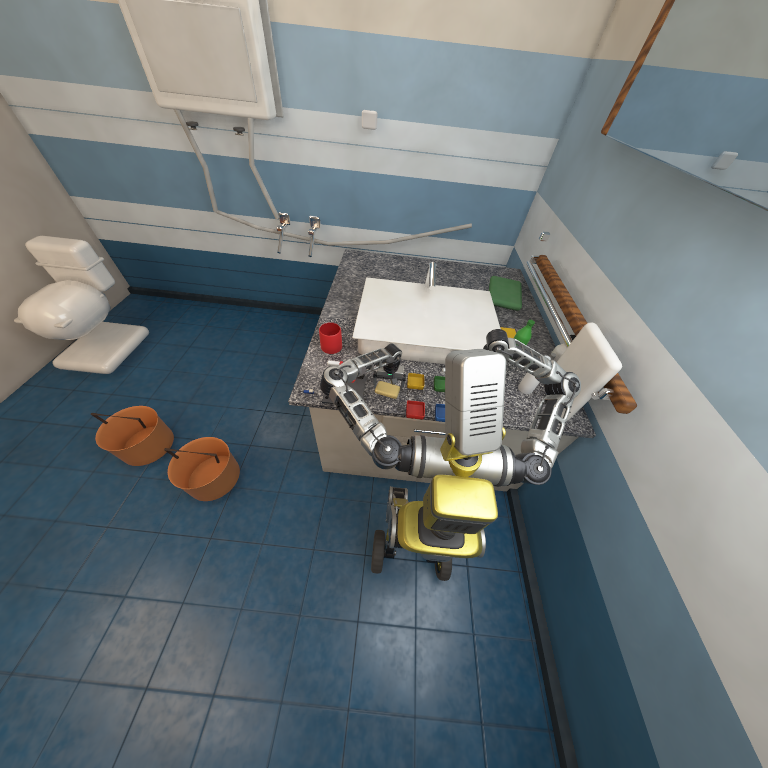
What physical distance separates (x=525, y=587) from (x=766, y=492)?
127.1 centimetres

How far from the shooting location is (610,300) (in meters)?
1.28

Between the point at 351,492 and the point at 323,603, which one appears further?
the point at 351,492

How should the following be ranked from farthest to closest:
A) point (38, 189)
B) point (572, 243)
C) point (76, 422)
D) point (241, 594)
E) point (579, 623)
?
point (38, 189) → point (76, 422) → point (572, 243) → point (241, 594) → point (579, 623)

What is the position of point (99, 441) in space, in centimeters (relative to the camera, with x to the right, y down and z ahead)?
(-174.1, 35.2, 174.8)

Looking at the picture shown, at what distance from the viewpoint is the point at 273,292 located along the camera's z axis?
9.687 feet

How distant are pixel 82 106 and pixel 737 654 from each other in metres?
4.12

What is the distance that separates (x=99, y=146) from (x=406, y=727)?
13.257 feet

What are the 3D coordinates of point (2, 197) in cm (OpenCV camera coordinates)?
(-267.3, -130.7, 200.1)

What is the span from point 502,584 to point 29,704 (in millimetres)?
2226

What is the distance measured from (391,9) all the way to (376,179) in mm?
778

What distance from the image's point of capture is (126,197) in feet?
7.79

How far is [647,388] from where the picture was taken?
1.06m

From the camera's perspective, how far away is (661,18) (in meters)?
1.06

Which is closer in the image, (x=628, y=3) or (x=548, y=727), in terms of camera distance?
(x=548, y=727)

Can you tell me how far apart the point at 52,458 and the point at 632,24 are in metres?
4.03

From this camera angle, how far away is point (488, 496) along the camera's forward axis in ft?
2.57

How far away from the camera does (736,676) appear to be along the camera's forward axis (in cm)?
72.6

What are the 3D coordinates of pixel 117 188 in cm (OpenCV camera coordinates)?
(-217.2, -159.4, 232.9)

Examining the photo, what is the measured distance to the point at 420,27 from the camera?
1.58m

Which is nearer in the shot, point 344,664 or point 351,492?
point 344,664

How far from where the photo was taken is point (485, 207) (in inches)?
87.31

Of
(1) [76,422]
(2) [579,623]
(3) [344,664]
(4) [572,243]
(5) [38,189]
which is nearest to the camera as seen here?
(2) [579,623]
